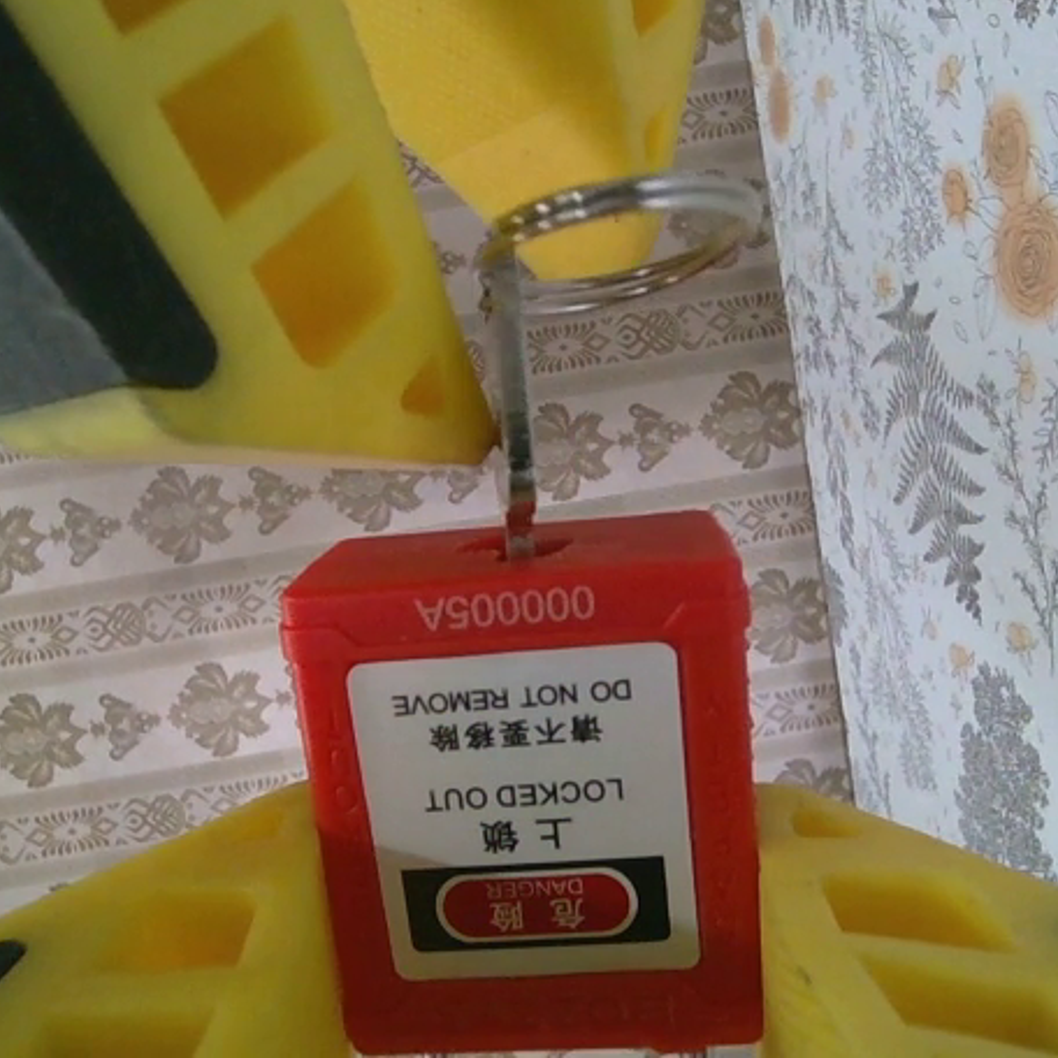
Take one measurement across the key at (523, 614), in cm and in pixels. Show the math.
Real size ≈ 3.7 cm
Opposite edges: (284, 616), (748, 614)
Size in the image = √((748 − 284)² + (616 − 614)²) = 464 px
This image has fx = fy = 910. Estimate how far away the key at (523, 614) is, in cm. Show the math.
Distance from the camera = focal length × real size ÷ size in the image = 910 × 3.7 ÷ 464 = 7.3 cm
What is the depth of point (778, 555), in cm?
64.6
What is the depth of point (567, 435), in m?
0.64
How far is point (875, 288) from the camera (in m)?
0.45
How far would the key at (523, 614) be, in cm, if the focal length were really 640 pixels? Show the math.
Distance from the camera = focal length × real size ÷ size in the image = 640 × 3.7 ÷ 464 = 5.1 cm
